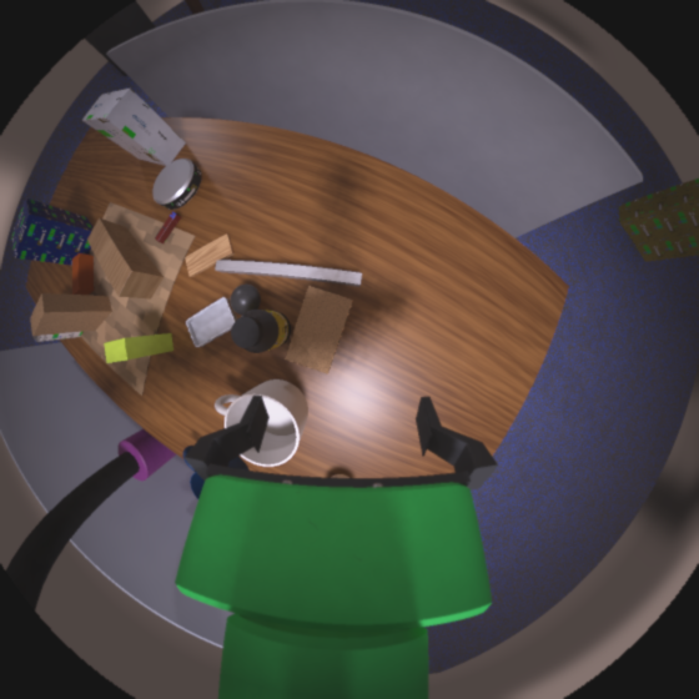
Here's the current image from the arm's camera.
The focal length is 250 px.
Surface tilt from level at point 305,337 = 0 deg
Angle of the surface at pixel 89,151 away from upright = 90 deg
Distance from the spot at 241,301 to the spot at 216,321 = 72 millimeters
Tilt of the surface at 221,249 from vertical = 89 deg
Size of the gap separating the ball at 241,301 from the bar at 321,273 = 16 millimeters
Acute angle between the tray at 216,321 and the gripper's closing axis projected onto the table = 24 deg
